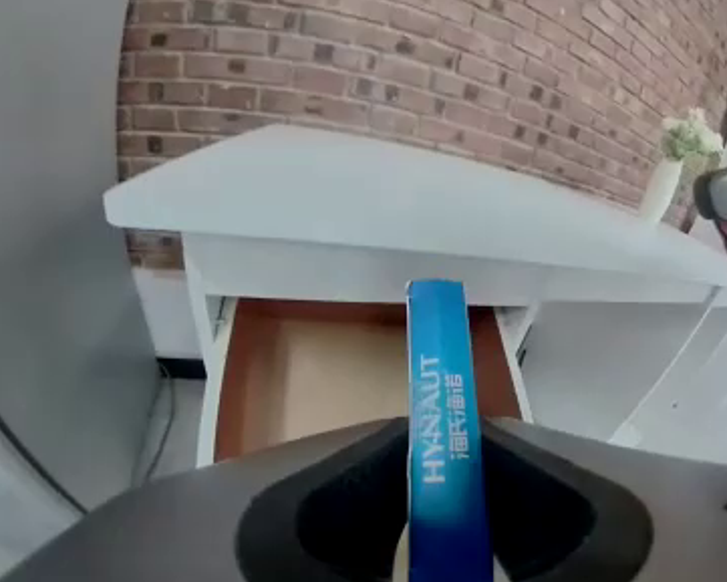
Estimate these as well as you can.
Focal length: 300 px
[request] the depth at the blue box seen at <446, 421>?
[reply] 9.5 cm.
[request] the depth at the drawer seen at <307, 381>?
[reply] 36.0 cm.
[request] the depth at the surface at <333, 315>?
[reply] 40.0 cm.
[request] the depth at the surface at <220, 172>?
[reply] 23.3 cm.
